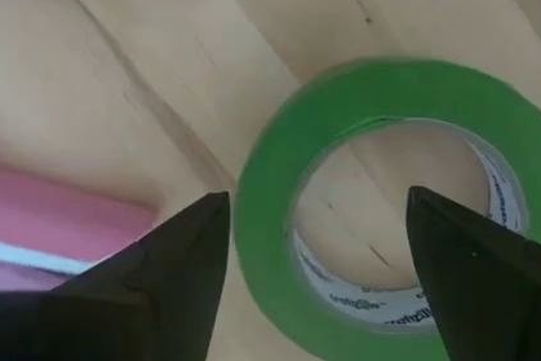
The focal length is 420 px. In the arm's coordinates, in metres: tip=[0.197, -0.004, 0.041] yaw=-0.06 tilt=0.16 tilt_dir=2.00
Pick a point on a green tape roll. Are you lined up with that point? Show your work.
Green tape roll: at (371, 93)
Where the gripper would land: (322, 167)
Error right in the picture ≈ 0.016 m
Error up in the picture ≈ 0.024 m
Picture right, in the arm's axes = (cos(yaw), sin(yaw)) = (cos(-0.06), sin(-0.06)) = (0.998, -0.060)
Picture up, in the arm's axes = (-sin(yaw), cos(yaw)) = (0.060, 0.998)
Move = error right · picture right + error up · picture up = 0.016 · (0.998, -0.060) + 0.024 · (0.060, 0.998) = (0.017, 0.023) m
Goal = tip + move = (0.197, -0.004) + (0.017, 0.023) = (0.214, 0.019) m
Distance to move = √(0.017² + 0.023²) = 0.029 m
Lined up (within 0.02 m)? 0.029 ≥ 0.02, so no
